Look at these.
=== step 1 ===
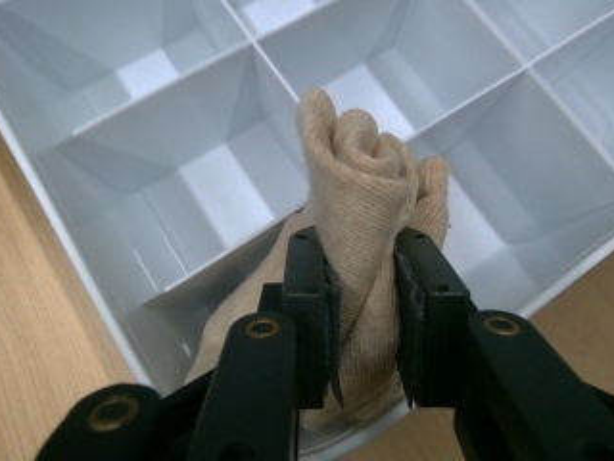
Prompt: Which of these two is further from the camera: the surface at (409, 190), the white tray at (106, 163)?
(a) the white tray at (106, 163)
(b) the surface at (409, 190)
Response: (a)

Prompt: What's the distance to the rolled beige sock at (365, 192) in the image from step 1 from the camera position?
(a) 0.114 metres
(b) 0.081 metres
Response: (b)

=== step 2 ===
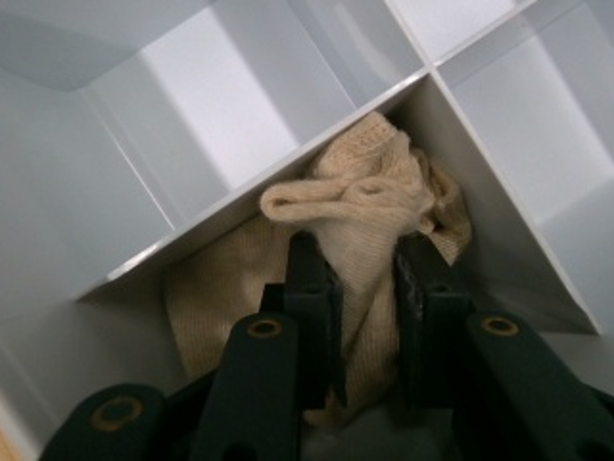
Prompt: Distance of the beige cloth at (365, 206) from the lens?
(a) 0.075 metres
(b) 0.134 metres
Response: (a)

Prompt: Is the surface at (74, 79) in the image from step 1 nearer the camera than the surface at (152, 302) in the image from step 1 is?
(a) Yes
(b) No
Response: (b)

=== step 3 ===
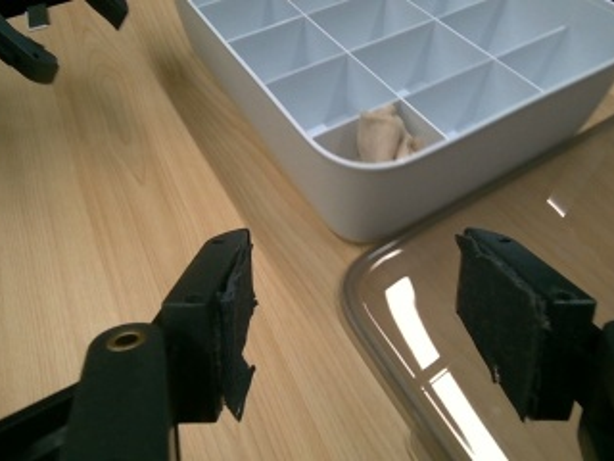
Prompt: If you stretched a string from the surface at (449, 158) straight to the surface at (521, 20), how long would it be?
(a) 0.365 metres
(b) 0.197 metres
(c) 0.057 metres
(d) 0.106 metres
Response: (b)

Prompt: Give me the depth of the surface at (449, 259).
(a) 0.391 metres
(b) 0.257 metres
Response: (b)

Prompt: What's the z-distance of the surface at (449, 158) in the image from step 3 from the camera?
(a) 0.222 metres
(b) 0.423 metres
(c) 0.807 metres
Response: (a)

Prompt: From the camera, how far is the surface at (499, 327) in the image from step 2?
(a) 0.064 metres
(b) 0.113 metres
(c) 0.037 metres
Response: (a)

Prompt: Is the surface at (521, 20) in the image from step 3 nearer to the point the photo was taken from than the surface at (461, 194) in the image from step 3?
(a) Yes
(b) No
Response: (b)

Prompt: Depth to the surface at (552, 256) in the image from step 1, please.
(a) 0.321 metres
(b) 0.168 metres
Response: (b)

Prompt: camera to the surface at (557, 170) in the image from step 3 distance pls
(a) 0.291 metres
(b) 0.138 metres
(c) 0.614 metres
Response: (a)

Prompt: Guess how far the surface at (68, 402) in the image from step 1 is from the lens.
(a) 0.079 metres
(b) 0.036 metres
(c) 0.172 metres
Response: (c)

